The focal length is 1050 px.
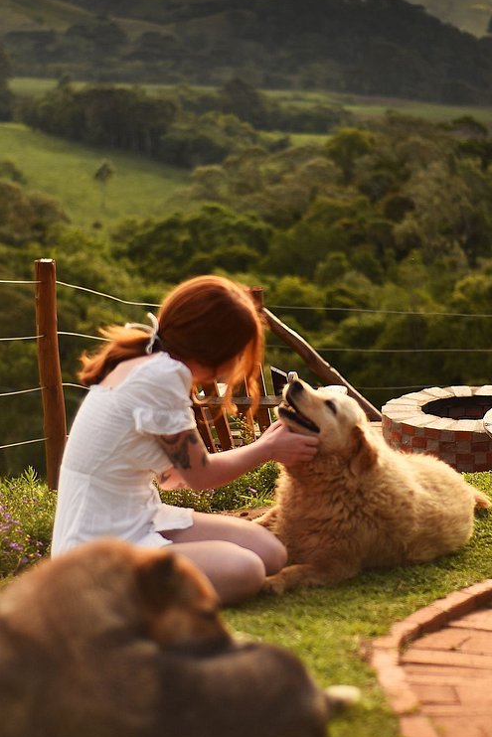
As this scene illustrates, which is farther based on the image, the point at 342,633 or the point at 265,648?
the point at 342,633

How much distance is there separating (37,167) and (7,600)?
162ft

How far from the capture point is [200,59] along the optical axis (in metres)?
59.1

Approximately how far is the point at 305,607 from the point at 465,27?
6174cm

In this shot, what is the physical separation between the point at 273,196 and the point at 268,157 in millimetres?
3996

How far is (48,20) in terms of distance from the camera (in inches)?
2368

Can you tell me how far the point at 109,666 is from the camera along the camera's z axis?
7.89ft

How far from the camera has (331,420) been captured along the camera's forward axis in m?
4.39

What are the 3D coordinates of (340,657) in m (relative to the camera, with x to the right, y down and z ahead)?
(0.31, 0.96, 3.53)

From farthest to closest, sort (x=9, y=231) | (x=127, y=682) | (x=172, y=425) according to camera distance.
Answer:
(x=9, y=231) → (x=172, y=425) → (x=127, y=682)

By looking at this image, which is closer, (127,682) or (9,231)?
(127,682)

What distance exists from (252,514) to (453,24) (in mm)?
60775

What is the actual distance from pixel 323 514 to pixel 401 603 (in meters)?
0.54

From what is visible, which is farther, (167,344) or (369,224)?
(369,224)

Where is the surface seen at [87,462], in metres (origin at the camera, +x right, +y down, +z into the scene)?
(-0.54, 0.32, 3.62)

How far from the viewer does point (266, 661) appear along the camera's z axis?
8.43 ft

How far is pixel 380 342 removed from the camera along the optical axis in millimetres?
34705

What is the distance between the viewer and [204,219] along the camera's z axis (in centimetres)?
4596

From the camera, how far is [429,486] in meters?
4.86

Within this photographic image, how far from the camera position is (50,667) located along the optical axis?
7.89 feet

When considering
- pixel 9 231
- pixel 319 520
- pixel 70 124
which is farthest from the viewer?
pixel 70 124

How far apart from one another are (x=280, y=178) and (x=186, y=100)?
10464 millimetres

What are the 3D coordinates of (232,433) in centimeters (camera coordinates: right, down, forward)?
(-10, 45, 736)
